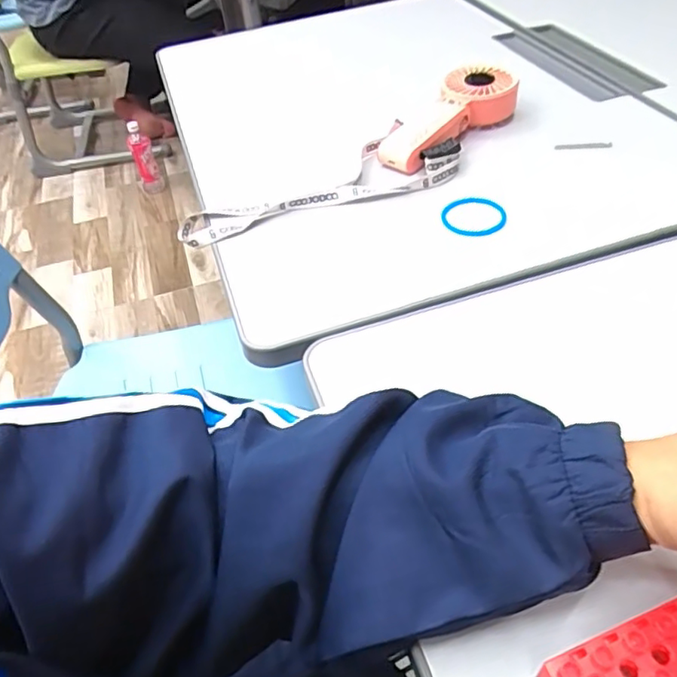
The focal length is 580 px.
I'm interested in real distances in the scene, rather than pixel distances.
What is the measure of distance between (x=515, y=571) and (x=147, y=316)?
4.221ft

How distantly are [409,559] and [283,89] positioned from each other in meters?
0.99

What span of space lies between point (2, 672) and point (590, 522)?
255 millimetres

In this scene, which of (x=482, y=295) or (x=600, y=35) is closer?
(x=482, y=295)

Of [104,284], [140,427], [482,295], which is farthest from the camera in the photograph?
[104,284]

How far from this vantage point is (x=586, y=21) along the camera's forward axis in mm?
1051

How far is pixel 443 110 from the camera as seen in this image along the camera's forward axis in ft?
1.94

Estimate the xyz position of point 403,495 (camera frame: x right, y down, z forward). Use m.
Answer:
(0.031, 0.074, 0.272)

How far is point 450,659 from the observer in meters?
0.28

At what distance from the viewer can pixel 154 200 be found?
69.42 inches

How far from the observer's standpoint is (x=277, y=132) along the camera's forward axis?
3.886ft

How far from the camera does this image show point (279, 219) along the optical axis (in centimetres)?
53.9

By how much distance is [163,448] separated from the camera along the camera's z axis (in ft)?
0.95

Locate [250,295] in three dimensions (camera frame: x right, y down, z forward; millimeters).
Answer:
(-89, -44, 588)

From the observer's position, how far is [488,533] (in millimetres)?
254

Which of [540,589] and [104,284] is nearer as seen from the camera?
[540,589]

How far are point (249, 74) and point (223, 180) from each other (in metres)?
0.33

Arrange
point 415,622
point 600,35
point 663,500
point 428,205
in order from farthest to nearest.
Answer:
1. point 600,35
2. point 428,205
3. point 415,622
4. point 663,500

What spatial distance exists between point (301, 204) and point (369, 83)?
66.8cm

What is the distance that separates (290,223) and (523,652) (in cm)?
39.6

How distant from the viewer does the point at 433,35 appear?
102.1 cm

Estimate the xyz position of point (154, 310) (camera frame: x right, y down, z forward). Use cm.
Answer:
(-45.0, -6.7, 141.1)

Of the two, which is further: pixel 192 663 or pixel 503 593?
pixel 192 663
